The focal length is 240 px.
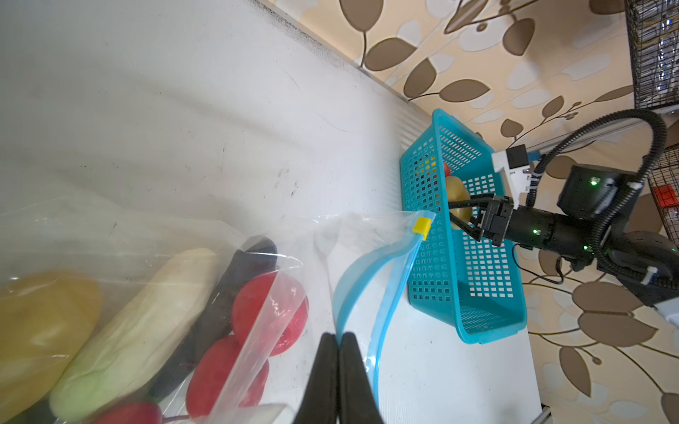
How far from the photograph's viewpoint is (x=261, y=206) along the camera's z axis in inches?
11.54

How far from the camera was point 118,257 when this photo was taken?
0.677ft

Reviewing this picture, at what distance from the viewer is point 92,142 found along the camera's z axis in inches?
8.35

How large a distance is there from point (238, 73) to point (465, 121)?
617 millimetres

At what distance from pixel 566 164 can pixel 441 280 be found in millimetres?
734

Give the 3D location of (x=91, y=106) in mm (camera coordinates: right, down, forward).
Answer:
(-228, -91, 217)

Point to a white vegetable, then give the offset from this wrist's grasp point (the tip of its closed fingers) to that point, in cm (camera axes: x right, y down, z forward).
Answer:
(140, 322), offset (-14.4, 2.5, 7.8)

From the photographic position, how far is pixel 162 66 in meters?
0.260

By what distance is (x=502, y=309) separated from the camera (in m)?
0.474

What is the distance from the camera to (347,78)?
446mm

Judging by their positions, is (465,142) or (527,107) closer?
(465,142)

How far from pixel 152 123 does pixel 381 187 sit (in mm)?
336

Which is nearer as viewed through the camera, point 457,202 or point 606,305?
point 457,202

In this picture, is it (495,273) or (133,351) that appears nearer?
(133,351)

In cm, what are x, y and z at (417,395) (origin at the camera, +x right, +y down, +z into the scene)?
(12.8, 28.0, 38.5)

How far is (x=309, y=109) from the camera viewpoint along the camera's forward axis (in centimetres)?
37.5

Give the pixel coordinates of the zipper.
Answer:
(389,294)

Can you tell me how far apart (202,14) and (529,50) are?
0.588 metres

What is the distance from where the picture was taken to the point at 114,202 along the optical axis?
0.696ft
